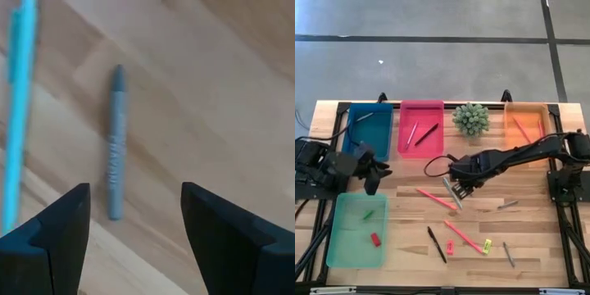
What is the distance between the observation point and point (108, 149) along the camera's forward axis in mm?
155

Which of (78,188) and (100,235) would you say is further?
(100,235)

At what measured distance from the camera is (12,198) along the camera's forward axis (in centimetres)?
15.1

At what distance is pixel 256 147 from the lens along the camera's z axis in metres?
0.162

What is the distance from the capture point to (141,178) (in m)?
0.160

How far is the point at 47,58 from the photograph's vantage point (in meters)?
0.142

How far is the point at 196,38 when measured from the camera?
14.7 cm

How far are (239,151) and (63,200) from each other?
11.3 cm

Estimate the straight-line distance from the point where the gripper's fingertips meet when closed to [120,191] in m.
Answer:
0.051

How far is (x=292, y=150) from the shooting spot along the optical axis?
16.4 cm

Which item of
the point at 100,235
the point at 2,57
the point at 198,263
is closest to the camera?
the point at 198,263

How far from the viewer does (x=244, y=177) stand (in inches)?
6.49

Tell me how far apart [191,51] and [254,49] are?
0.111ft

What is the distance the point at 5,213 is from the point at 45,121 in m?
0.062

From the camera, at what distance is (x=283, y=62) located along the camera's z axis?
154mm

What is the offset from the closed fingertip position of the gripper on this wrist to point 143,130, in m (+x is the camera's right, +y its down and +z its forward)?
(0.000, -0.029, 0.045)

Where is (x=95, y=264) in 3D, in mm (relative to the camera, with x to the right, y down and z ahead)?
(-34, 76, 168)

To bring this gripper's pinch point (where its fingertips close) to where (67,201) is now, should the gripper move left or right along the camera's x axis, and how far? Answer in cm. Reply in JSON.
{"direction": "left", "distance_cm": 2.2}

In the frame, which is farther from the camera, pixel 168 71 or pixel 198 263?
pixel 168 71

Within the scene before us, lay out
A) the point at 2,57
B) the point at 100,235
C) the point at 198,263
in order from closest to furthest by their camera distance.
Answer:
the point at 198,263, the point at 2,57, the point at 100,235

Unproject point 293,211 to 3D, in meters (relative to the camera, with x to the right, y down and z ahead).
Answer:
(0.087, 0.039, 0.172)

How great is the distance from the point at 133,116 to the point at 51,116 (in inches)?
1.87

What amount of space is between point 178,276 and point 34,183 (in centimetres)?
11.0

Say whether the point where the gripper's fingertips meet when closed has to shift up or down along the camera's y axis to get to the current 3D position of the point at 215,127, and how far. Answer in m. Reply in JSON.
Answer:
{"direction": "up", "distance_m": 0.030}

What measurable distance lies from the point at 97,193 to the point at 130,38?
0.091 meters

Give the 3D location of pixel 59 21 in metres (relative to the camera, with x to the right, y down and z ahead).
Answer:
(-0.047, -0.069, 0.139)
